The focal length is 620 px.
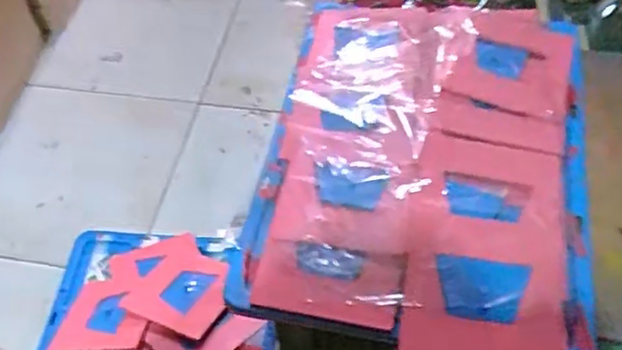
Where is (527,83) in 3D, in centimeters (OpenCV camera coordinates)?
(24.8, -10.5, 72.7)

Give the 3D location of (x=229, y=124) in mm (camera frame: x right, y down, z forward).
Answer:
(-161, -100, 1221)

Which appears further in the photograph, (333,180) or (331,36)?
(331,36)

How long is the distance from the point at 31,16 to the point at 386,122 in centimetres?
93.2

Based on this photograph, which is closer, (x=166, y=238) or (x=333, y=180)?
(x=333, y=180)

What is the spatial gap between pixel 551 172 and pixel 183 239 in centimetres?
61.1

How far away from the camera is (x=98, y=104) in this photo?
4.149 feet

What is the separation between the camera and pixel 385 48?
78.4 cm

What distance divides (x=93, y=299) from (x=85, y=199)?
24.2 cm

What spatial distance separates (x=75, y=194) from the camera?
112.7cm

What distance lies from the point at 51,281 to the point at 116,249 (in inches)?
4.73

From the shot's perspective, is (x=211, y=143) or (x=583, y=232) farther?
(x=211, y=143)

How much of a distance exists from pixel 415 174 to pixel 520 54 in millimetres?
222

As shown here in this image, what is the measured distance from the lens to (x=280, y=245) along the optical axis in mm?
644

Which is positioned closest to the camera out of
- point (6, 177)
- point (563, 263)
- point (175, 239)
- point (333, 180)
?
point (563, 263)

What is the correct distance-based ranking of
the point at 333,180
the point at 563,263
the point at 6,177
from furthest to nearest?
the point at 6,177, the point at 333,180, the point at 563,263

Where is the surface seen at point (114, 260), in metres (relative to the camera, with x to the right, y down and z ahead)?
(-0.324, 0.141, 1.012)

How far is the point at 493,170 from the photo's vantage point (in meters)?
0.658

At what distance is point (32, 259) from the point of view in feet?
3.407

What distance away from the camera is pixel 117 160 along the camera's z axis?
1.153 meters

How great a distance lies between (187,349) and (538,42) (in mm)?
600

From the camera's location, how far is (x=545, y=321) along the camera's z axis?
58.1 centimetres

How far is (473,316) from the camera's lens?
1.897ft
